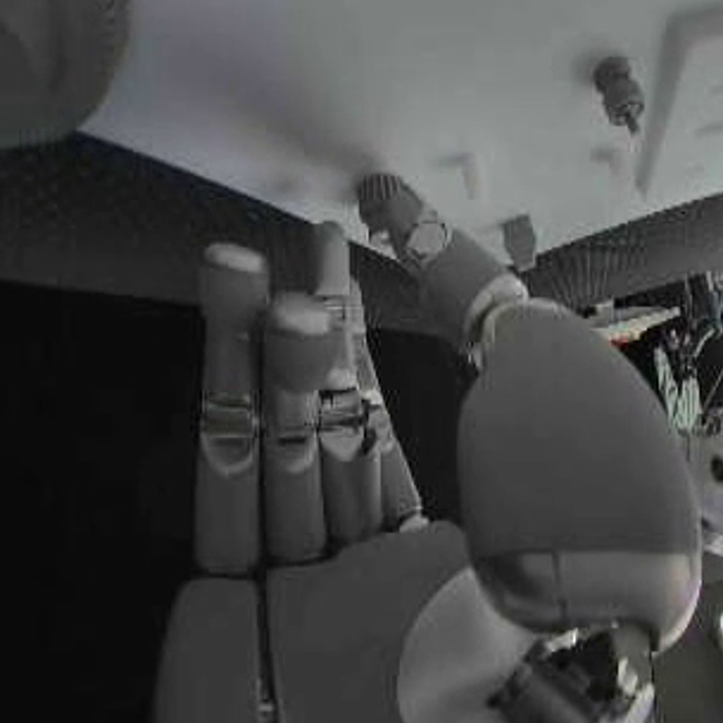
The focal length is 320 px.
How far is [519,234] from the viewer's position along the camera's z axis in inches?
6.37

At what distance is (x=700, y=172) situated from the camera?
99mm

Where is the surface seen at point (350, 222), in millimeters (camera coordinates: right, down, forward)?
(-7, -56, 157)

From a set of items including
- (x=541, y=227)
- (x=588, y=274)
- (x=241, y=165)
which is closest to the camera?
(x=241, y=165)

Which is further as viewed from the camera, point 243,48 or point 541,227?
point 541,227

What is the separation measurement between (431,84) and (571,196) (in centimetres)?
11.6

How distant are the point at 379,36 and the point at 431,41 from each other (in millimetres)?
14

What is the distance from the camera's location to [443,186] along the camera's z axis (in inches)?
5.29

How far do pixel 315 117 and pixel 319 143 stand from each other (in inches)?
0.45

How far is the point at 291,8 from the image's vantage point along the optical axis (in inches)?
2.26

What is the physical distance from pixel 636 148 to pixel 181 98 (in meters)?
0.183

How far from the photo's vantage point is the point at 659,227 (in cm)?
18.6

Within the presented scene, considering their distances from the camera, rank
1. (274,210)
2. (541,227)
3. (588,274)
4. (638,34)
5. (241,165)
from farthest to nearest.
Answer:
(588,274) > (541,227) > (274,210) > (241,165) > (638,34)

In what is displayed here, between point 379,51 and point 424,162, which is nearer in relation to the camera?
point 379,51

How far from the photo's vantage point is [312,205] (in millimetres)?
139

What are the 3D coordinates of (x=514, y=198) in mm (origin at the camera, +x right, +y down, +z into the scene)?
(79, -70, 146)

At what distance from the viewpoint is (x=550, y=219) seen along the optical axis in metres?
0.171

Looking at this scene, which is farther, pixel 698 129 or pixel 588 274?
pixel 588 274

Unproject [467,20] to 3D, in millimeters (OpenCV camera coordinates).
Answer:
(24, -71, 61)

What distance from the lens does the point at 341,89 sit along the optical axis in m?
0.082

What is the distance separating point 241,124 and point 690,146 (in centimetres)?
19.0

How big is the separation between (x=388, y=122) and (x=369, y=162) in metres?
0.021

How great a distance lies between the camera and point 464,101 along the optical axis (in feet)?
0.287
